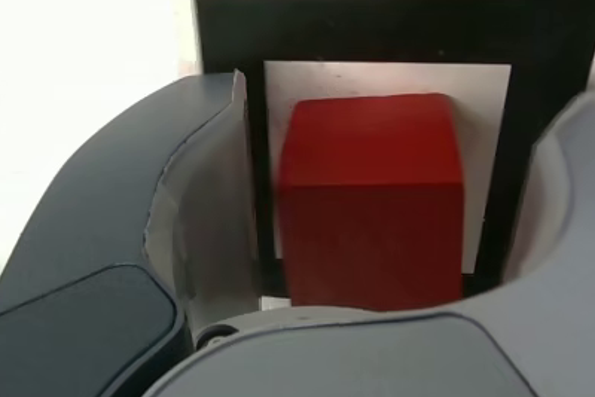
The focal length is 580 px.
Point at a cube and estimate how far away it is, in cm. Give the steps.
Location: (369, 201)
Opposite edges: (277, 207), (463, 199)
Span in the image = sqrt((463 - 277)^2 + (207 - 199)^2) = 186 px
Actual span ≈ 3.9 cm
Depth = focal length * actual span / span in the image = 580 * 3.9 / 186 = 12.2 cm
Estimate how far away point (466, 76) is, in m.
0.15
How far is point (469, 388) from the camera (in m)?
0.05
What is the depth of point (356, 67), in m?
0.15
